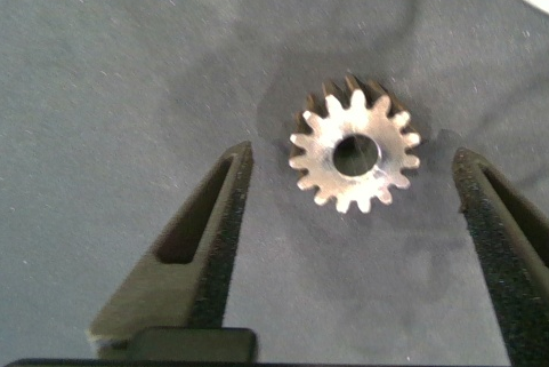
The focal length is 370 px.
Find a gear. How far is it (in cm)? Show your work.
Location: (356, 169)
Opposite edges: (332, 198), (384, 90)
Size in pixels = sqrt((384 - 332)**2 + (198 - 90)**2) = 120 px
True size ~ 3.9 cm
Depth = focal length * true size / size in pixels = 370 * 3.9 / 120 = 12.0 cm
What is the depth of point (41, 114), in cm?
13.4
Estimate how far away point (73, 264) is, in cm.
16.2
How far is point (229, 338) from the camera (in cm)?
6.2
